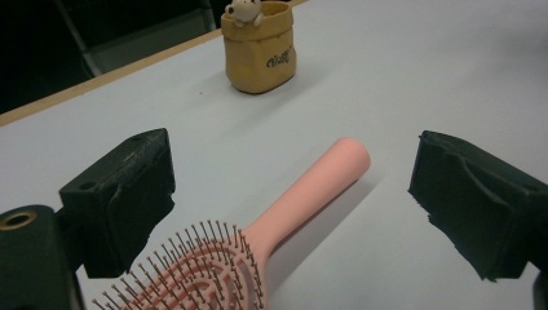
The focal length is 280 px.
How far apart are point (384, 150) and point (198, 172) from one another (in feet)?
0.498

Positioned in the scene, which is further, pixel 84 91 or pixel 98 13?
pixel 98 13

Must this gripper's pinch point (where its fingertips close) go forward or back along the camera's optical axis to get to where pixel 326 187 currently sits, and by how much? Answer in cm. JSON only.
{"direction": "forward", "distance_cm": 6.5}

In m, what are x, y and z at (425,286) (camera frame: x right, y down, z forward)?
(0.079, 0.068, 0.143)

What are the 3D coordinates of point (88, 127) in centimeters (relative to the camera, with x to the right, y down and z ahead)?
(-20.4, -3.0, 30.8)

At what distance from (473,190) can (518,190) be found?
0.035 feet

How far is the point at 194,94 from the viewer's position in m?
0.337

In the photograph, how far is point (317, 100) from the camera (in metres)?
0.292

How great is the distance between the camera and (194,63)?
41.0 centimetres

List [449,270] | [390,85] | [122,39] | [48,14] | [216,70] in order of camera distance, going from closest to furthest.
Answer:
[449,270] < [390,85] < [216,70] < [48,14] < [122,39]

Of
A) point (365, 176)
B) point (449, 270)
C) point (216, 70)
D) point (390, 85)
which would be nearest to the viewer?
point (449, 270)

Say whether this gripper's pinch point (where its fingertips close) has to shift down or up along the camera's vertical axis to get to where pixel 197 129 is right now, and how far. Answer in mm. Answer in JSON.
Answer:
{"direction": "up", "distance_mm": 31}

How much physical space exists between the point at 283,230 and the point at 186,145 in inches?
5.53

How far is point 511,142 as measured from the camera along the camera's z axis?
0.216m

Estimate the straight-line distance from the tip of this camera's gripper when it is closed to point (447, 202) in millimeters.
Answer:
52

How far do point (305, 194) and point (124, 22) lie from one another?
5.689ft

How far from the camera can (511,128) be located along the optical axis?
228 millimetres

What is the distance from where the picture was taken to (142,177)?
7.7 cm

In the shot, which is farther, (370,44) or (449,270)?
(370,44)

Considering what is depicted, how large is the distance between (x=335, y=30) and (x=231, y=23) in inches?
9.02

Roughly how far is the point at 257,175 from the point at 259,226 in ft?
0.211

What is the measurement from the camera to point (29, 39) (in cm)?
124.4

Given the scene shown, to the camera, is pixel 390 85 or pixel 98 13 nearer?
pixel 390 85

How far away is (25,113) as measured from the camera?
38.7cm

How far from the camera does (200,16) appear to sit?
175.7 cm

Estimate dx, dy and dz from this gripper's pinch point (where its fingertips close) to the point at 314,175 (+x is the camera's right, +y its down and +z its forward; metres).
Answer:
(0.016, 0.007, 0.068)

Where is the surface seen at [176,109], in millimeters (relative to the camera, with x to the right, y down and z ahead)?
(-108, -51, 315)
